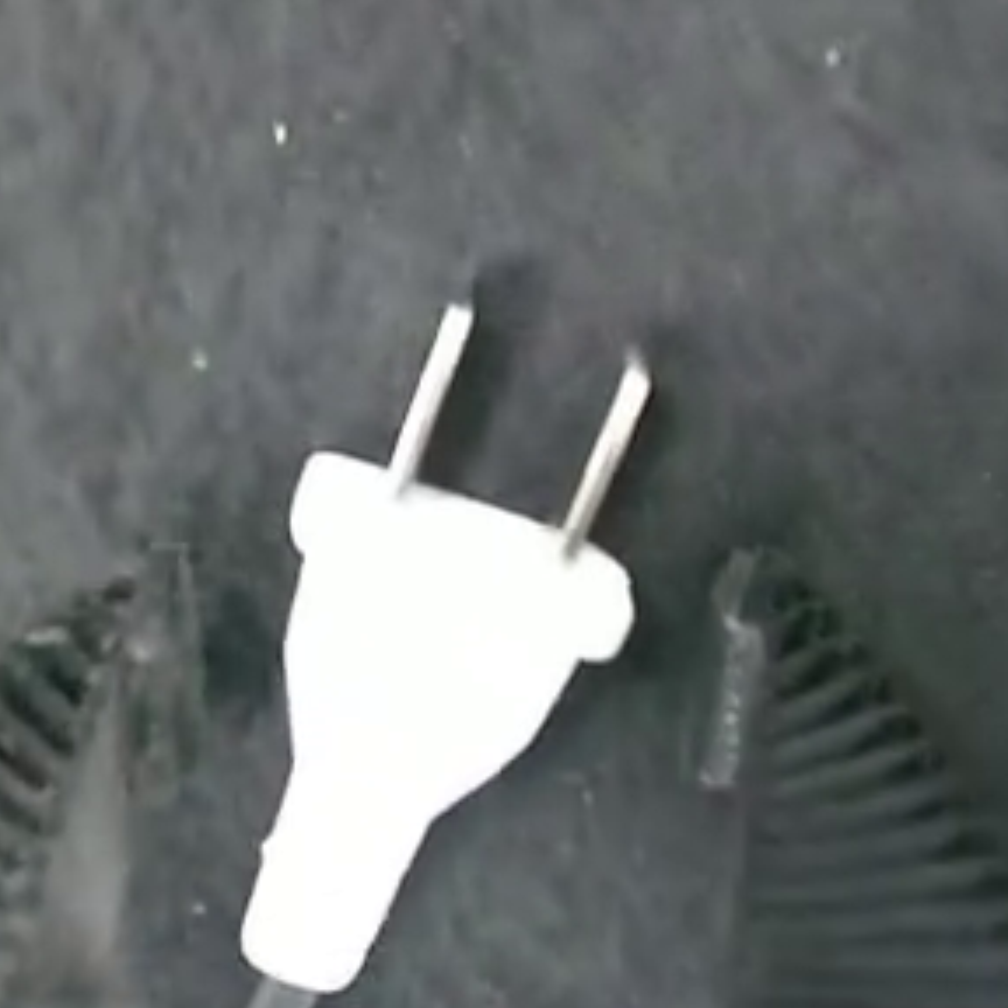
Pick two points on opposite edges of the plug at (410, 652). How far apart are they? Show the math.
Physical span ~ 2.1 cm
Endpoints: (286, 638), (575, 672)
Span in the image = sqrt((575 - 286)**2 + (672 - 638)**2) = 291 px
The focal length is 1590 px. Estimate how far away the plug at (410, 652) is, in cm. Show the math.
Distance from the camera = focal length * physical span / span in the image = 1590 * 2.1 / 291 = 11.5 cm
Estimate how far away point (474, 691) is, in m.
0.115
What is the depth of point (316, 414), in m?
0.115
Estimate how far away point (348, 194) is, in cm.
11.0
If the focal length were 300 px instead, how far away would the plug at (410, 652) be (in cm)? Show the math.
Distance from the camera = focal length * physical span / span in the image = 300 * 2.1 / 291 = 2.2 cm
